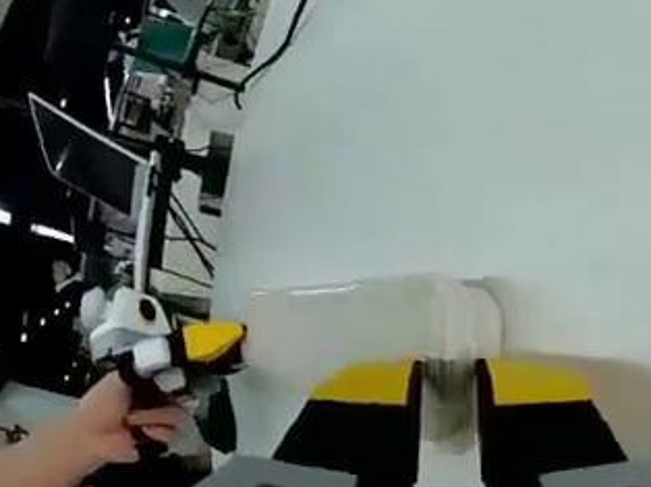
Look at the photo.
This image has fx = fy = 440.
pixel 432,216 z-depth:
201 mm
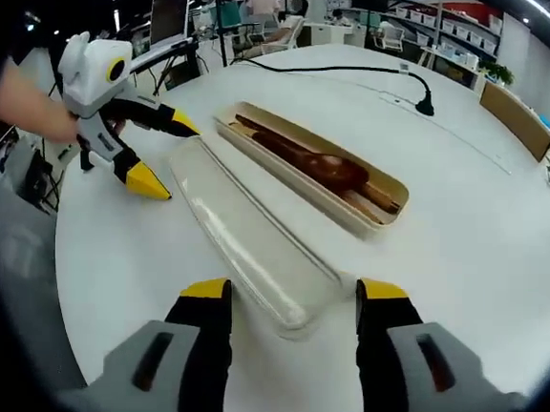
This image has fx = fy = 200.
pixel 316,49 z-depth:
599 mm
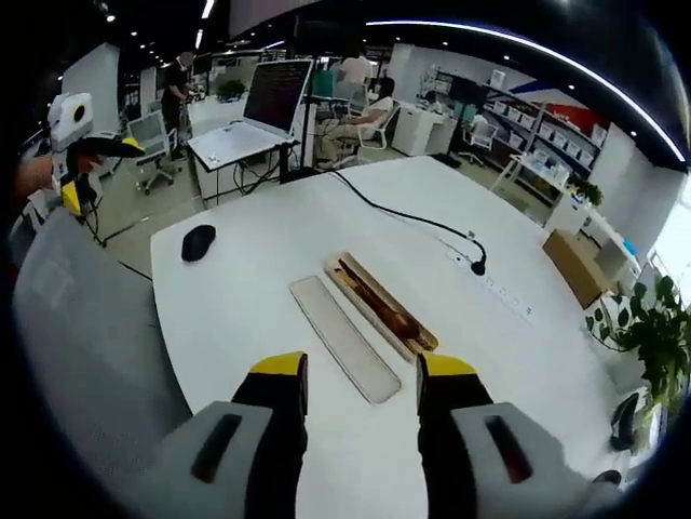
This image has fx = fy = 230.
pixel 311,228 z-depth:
515 mm
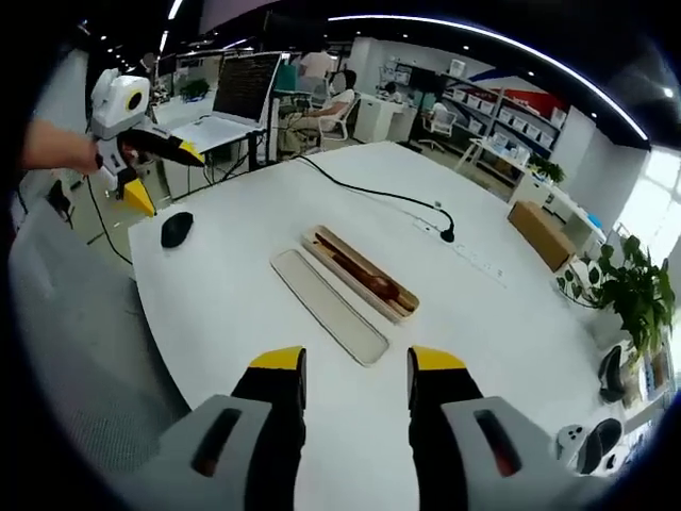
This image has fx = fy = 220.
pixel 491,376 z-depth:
273 mm
